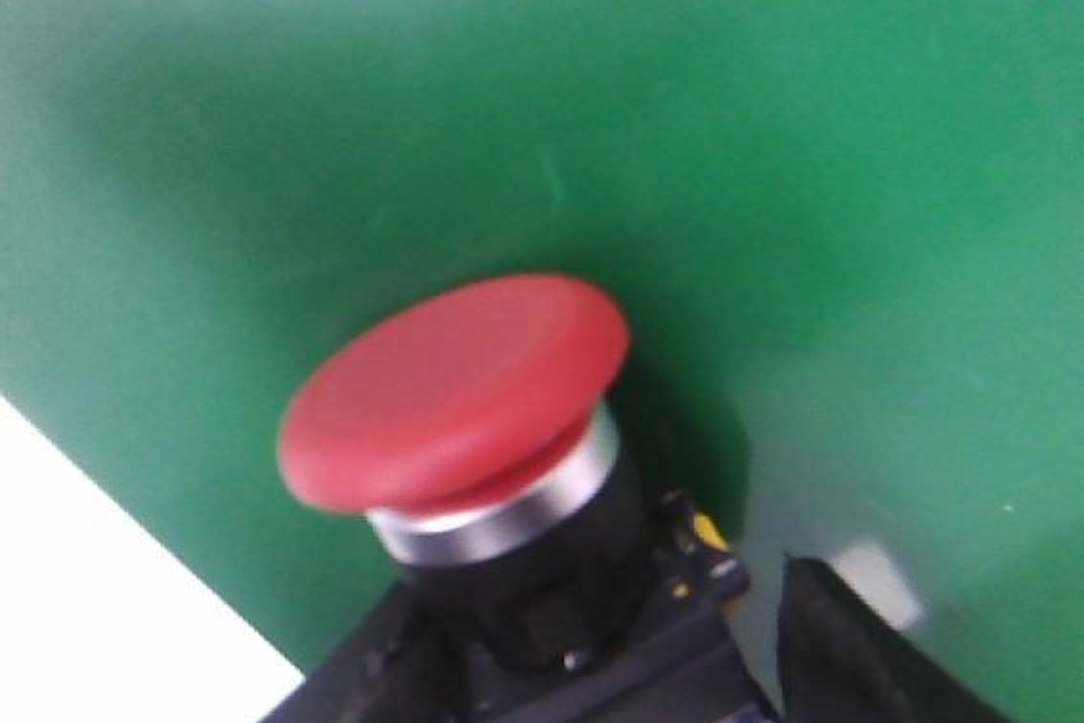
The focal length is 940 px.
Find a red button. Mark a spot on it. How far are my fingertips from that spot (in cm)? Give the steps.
Where the fingertips would meet: at (629, 641), depth ≈ 11.7 cm
Red button: at (465, 394), depth ≈ 9.2 cm
Forward = object depth − fingertip depth = 9.2 − 11.7 = -2.5 cm
Right of the fingertips ≈ -1.7 cm
Down from the fingertips ≈ -3.1 cm
Distance = √(forward² + right² + down²) = √((-2.5)² + (-1.7)² + (-3.1)²) = 4.3 cm
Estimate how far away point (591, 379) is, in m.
0.10
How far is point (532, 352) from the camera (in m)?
0.10
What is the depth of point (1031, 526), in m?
0.15
